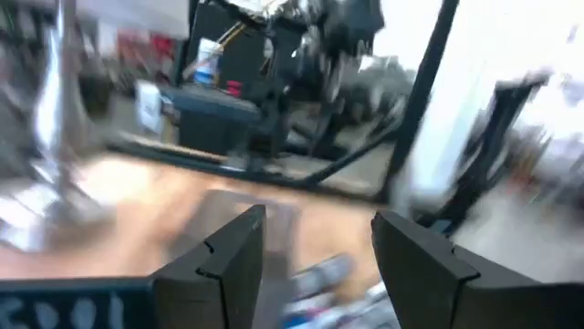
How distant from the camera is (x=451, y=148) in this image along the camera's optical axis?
349.6 centimetres

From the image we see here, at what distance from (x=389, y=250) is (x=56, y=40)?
0.402m

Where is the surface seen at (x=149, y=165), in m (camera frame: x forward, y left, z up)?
(0.685, 0.339, 0.003)

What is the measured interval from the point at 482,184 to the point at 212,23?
4.549 ft

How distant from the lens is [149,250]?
0.409 m

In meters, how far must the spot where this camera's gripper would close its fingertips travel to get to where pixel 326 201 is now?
0.650

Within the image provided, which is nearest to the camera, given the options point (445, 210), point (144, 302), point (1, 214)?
point (144, 302)

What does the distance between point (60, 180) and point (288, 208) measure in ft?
0.997

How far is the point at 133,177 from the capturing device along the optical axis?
61.2 cm

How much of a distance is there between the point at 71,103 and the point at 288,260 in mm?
316

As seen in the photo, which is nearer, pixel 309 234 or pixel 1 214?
pixel 1 214

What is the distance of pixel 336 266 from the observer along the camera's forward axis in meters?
0.378

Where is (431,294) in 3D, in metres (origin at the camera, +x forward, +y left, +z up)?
(0.070, -0.033, -0.030)

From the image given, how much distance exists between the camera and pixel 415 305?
76mm

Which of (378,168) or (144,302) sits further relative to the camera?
(378,168)

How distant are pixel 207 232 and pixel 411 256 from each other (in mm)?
328

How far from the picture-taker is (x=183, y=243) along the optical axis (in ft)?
1.110

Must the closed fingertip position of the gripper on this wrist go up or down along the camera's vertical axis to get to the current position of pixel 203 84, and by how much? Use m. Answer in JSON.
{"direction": "up", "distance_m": 0.463}

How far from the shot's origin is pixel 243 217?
94 millimetres

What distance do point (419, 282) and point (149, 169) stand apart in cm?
69.2

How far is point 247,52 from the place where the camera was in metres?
1.543

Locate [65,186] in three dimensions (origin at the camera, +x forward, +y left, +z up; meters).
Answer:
(0.361, 0.283, -0.024)

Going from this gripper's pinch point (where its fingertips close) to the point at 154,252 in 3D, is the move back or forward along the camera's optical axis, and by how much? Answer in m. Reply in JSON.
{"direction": "forward", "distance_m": 0.300}

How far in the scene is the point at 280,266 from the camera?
34.8cm

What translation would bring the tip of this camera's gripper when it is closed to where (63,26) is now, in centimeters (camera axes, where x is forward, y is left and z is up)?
(20.8, 26.1, 17.2)

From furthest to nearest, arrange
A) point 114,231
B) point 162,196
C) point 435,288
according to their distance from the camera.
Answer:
1. point 162,196
2. point 114,231
3. point 435,288

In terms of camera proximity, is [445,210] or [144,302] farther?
[445,210]
